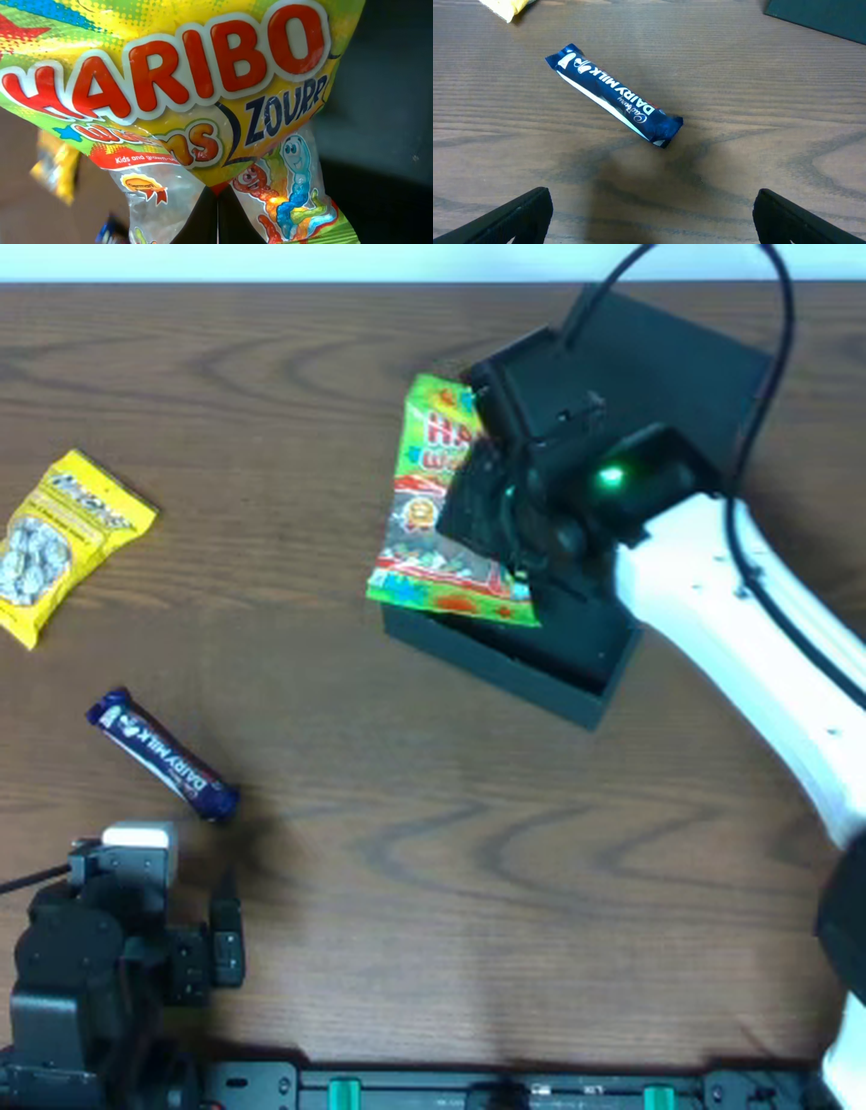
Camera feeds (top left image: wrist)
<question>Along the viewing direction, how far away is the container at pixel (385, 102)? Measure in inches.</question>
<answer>Around 7.3 inches.</answer>
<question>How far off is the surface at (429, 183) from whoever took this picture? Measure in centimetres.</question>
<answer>About 17.7 centimetres from the camera.</answer>
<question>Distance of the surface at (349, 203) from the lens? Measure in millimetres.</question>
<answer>The surface at (349, 203) sits about 207 millimetres away.</answer>
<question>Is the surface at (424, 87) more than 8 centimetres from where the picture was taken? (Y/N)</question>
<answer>Y</answer>
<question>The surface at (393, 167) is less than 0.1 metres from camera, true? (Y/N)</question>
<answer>N</answer>
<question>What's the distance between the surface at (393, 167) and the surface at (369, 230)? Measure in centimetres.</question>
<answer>The distance is about 6.3 centimetres.</answer>
